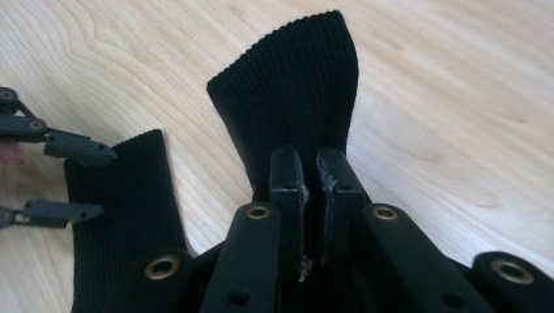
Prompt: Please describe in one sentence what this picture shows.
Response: Two pieces of black ribbed fabric lie on a light wood-grain surface, with dark mechanical jaws in the foreground and at the left edge.

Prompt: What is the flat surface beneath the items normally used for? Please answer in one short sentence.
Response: It is normally used to support objects placed upon it.

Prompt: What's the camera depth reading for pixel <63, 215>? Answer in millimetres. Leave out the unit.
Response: 165

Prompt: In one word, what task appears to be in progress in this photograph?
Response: Grasping

